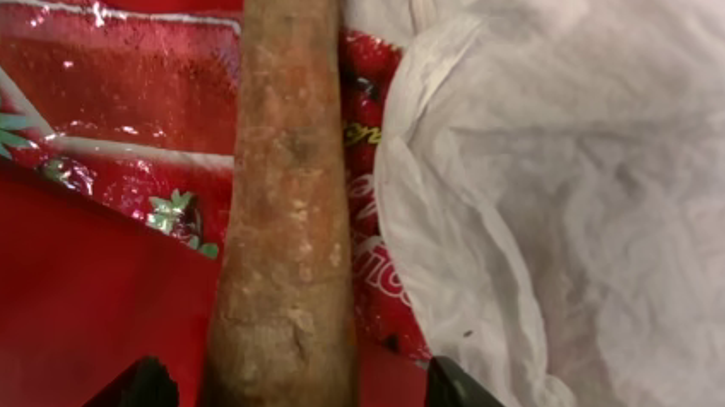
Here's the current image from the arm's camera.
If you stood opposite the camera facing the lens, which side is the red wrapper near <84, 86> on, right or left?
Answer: Right.
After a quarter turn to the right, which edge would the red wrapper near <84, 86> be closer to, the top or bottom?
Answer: Top.
